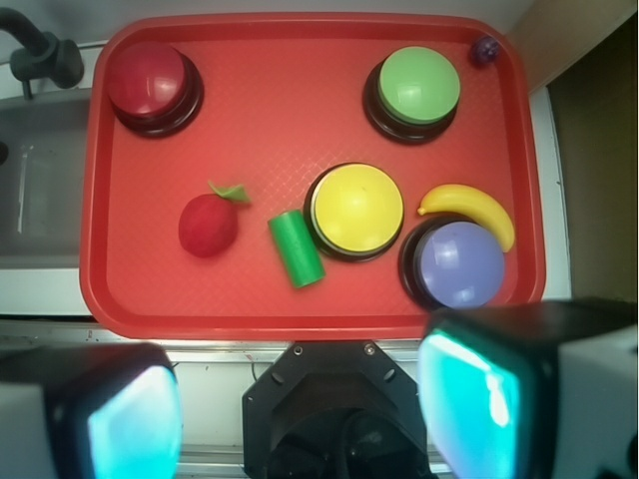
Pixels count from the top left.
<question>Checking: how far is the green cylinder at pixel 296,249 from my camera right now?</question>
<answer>It's roughly 10.4 inches from the lens.</answer>
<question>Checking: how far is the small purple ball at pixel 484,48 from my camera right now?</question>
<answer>It's roughly 11.4 inches from the lens.</answer>
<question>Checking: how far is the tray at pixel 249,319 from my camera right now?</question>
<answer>It's roughly 10.9 inches from the lens.</answer>
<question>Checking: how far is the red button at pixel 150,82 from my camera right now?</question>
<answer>It's roughly 10.5 inches from the lens.</answer>
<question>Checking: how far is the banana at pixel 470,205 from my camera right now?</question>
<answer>It's roughly 10.8 inches from the lens.</answer>
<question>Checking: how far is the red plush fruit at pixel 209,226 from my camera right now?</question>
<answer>It's roughly 10.1 inches from the lens.</answer>
